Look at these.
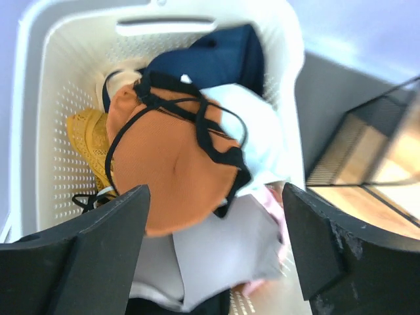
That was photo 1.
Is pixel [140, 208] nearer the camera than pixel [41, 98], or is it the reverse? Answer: Pixel [140, 208].
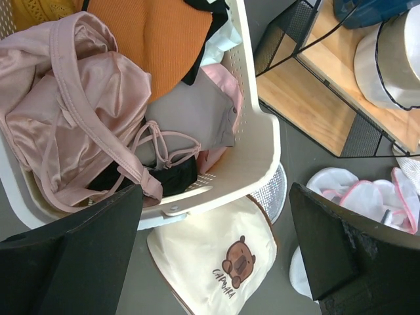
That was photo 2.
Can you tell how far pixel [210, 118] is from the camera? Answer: 0.343 m.
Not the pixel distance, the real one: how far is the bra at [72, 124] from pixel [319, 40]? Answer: 0.291 m.
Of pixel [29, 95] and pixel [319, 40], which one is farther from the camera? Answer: Pixel [319, 40].
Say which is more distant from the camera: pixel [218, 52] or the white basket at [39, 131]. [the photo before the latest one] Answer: Pixel [218, 52].
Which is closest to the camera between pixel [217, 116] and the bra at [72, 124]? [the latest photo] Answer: The bra at [72, 124].
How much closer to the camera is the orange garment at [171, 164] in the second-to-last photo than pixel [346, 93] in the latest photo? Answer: 0.130 m.
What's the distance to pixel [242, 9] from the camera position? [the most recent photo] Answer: 0.319 m.
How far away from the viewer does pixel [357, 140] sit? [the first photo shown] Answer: 0.355 m.
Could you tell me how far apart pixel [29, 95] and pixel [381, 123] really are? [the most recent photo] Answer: 0.465 m.
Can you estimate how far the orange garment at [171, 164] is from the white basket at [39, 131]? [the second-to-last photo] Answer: 0.132 m.
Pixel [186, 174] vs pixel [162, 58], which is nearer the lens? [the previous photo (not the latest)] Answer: Pixel [186, 174].
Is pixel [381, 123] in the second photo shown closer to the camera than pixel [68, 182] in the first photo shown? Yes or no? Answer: No.
